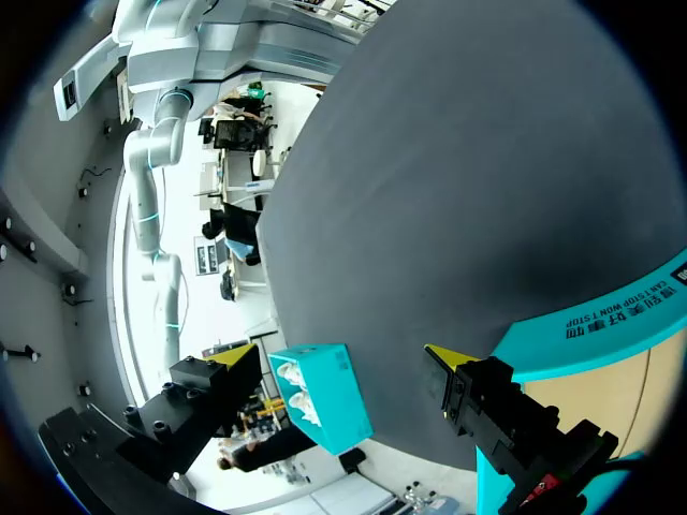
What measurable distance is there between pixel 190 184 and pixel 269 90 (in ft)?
7.542

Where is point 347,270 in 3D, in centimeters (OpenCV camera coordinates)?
(1.3, 1.8, 52.9)

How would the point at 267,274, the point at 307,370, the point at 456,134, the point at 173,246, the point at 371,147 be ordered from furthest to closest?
the point at 173,246 → the point at 267,274 → the point at 307,370 → the point at 371,147 → the point at 456,134

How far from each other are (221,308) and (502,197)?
131.08 inches

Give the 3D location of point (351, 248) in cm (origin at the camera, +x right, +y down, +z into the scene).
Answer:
(2.2, -3.2, 50.2)

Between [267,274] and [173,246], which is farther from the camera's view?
[173,246]

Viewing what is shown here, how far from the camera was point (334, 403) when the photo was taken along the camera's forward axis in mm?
500

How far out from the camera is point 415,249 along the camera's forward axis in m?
0.358

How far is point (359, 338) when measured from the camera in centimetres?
52.3

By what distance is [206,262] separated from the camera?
2.871 metres

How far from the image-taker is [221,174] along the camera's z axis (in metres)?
3.079

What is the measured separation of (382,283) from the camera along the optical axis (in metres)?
0.433

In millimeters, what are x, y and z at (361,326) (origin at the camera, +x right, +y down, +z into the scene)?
(45, 147, 510)

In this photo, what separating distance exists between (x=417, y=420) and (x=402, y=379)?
107 millimetres

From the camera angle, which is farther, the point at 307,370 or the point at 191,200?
the point at 191,200

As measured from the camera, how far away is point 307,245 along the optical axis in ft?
2.248

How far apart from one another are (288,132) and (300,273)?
2.637 meters

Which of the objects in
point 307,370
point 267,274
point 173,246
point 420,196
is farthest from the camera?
point 173,246

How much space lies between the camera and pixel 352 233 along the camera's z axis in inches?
19.39

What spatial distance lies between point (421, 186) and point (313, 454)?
10.272ft

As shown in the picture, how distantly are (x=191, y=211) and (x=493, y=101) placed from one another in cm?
387.0

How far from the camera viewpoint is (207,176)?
333.2cm

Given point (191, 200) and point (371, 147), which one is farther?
point (191, 200)
